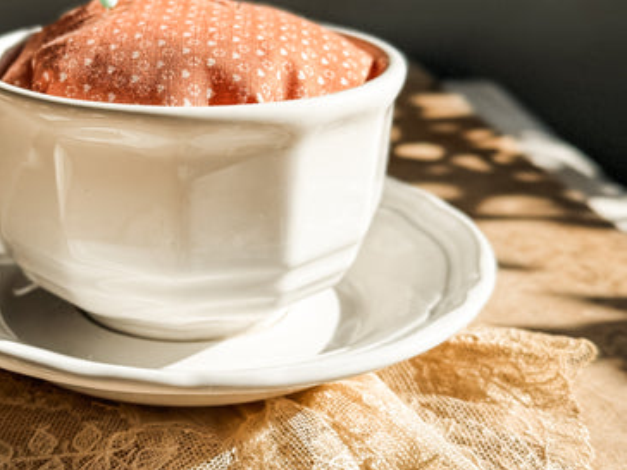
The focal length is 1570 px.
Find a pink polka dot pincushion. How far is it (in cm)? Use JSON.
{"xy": [186, 52], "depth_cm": 36.9}
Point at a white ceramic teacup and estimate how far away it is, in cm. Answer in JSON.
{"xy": [150, 190], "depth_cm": 35.8}
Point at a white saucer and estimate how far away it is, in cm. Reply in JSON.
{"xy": [252, 365], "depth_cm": 38.5}
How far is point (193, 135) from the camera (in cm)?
34.8
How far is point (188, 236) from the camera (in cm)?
36.2
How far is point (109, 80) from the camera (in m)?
0.367
